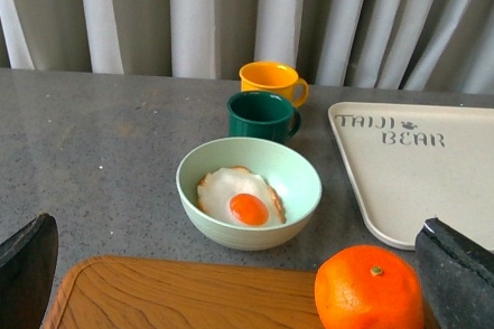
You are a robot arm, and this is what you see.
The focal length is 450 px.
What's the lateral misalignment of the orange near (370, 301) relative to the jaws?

Probably 4.1 in to the right.

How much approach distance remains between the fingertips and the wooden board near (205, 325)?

That'd be 5.3 in.

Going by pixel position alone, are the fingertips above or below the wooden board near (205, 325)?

In the picture, the fingertips are above the wooden board near (205, 325).

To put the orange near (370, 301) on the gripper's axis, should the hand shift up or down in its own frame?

It's down in the gripper's frame.

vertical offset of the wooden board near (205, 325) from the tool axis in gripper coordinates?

You'd move 8.4 in down.

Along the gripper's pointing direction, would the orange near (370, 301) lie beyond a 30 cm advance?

no

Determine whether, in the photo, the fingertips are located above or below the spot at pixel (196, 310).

In the photo, the fingertips are above the spot at pixel (196, 310).

